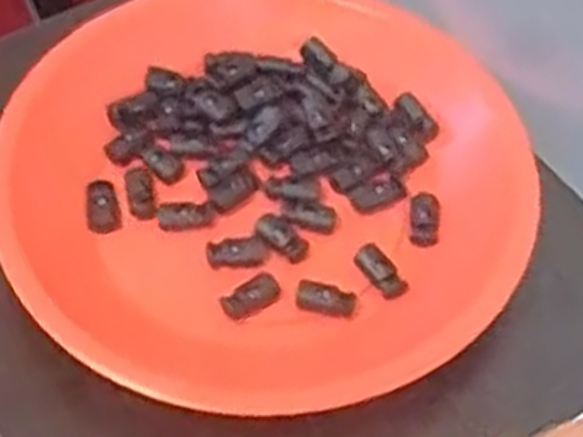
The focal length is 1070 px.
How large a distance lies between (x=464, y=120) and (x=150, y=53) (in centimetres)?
12.9

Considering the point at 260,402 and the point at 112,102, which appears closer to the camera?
the point at 260,402

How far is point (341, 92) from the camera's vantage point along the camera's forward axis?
1.420 feet

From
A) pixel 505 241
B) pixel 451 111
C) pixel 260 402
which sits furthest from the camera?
pixel 451 111

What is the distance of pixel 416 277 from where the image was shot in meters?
0.392

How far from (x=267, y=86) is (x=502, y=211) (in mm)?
109

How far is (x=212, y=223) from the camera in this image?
401 millimetres

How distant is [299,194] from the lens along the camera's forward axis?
0.407m

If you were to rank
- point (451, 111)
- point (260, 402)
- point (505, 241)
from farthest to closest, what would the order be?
point (451, 111)
point (505, 241)
point (260, 402)

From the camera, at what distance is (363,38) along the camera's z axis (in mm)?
439

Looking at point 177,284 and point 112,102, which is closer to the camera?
point 177,284

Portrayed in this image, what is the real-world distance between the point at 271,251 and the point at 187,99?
0.076m

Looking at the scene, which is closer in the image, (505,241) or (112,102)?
(505,241)

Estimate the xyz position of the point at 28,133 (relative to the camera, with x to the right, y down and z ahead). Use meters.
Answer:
(-0.098, -0.032, 0.397)

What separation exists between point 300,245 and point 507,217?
7.5cm

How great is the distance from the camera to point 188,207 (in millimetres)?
402

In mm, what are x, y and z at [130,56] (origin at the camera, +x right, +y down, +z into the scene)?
(-65, -66, 431)

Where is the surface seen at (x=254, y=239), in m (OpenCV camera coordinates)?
(-0.014, 0.008, 0.394)

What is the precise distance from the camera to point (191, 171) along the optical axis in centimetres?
41.5

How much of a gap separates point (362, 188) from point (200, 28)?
0.099 metres

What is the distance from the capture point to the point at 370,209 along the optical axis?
0.409m

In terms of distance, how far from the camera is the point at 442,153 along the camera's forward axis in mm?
419
